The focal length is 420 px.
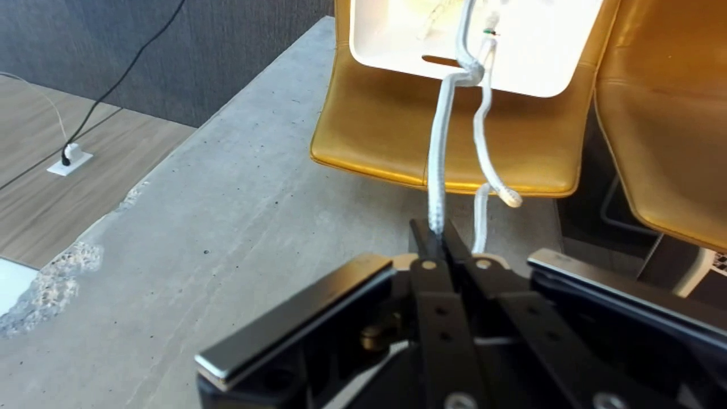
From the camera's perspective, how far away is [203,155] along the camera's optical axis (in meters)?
0.781

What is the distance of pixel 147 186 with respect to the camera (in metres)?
0.704

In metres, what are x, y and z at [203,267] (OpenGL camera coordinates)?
(-0.227, -0.090, -0.596)

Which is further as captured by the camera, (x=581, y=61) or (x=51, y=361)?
(x=581, y=61)

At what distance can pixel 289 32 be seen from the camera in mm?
1502

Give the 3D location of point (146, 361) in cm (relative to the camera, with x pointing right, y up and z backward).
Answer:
(-25.2, -18.5, -48.8)

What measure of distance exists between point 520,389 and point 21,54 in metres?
2.468

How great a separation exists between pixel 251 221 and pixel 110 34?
4.882 ft

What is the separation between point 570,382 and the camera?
7.5 centimetres

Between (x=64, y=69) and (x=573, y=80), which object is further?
(x=64, y=69)

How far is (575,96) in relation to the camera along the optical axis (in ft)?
1.993

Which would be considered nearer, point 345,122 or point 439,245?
point 439,245

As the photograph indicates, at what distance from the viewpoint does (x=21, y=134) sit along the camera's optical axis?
66.39 inches

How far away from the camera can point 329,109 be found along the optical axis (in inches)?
25.64

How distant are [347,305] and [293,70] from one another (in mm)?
1053

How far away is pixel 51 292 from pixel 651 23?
0.897m

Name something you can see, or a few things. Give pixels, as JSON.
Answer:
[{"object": "white rope", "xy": [437, 159]}]

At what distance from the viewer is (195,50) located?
1.634 metres
